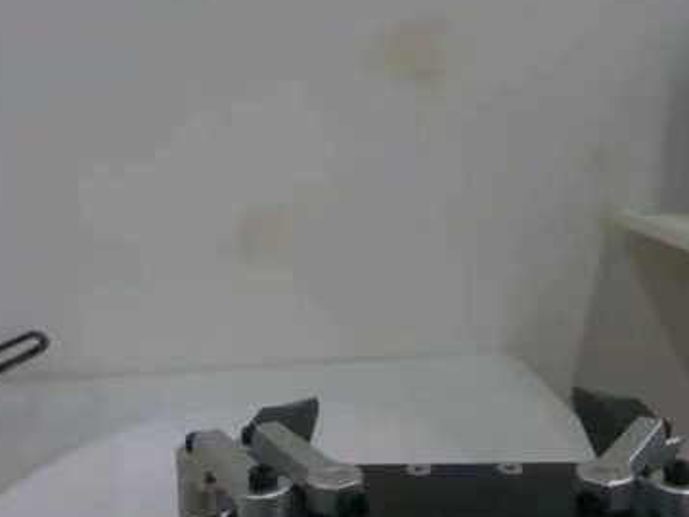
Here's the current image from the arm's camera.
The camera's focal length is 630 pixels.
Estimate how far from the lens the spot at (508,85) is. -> 0.659 m
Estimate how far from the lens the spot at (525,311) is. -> 0.716 m
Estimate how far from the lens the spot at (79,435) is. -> 0.546 m
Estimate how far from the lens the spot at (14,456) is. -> 0.520 m
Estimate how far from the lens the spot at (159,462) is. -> 0.476 m
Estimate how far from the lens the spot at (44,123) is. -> 0.619 m
